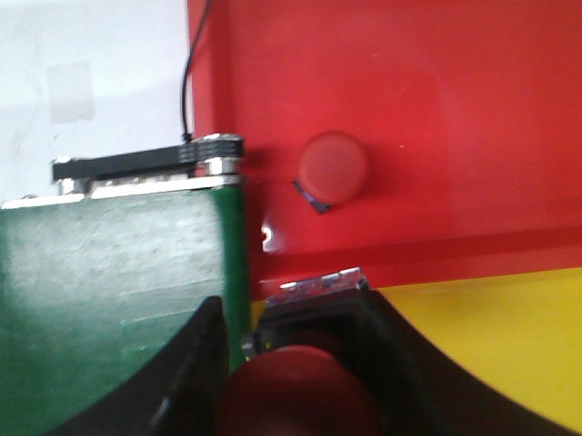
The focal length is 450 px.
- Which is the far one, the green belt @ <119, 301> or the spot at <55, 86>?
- the spot at <55, 86>
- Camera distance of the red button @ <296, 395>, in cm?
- approximately 8.7 cm
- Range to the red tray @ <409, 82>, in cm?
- approximately 31.0 cm
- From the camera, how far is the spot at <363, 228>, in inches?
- approximately 11.9 in
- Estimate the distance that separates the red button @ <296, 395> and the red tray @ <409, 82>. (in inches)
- approximately 10.6 in
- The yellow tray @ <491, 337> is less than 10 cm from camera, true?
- no
